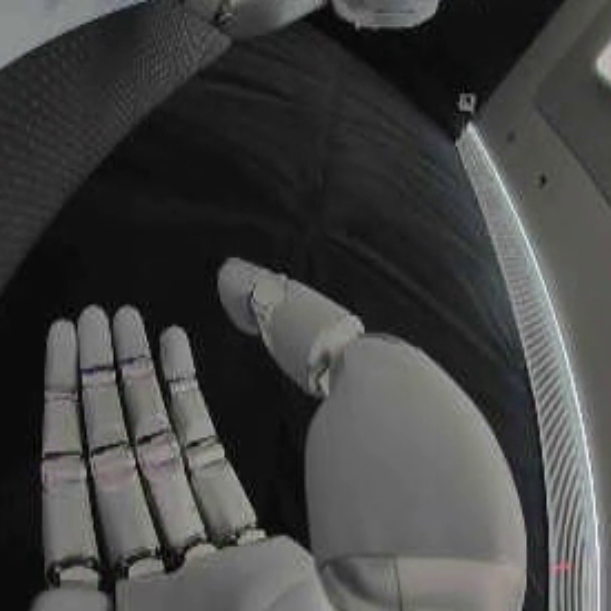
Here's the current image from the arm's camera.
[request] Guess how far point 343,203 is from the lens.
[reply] Looks like 47.5 in.
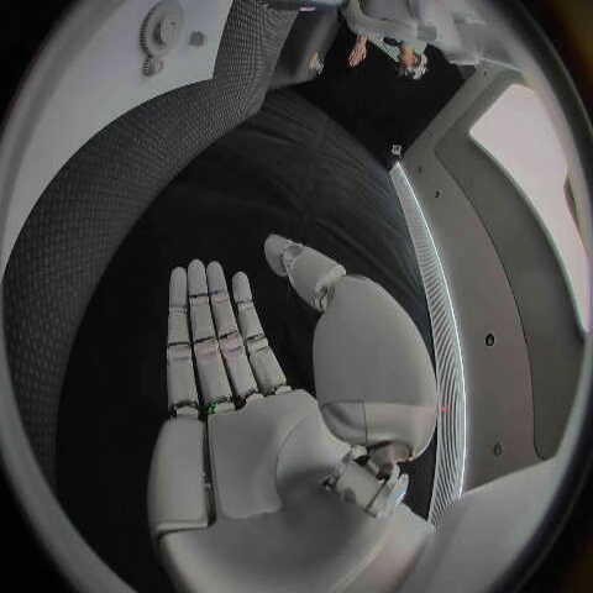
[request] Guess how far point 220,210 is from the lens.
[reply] Looks like 27.7 in.
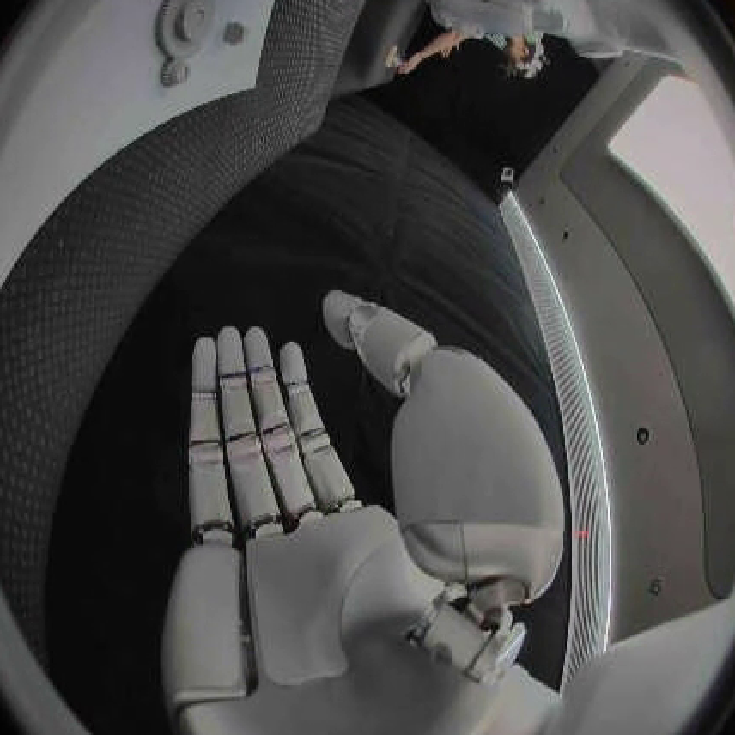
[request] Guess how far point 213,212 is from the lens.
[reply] Looks like 10.9 in.
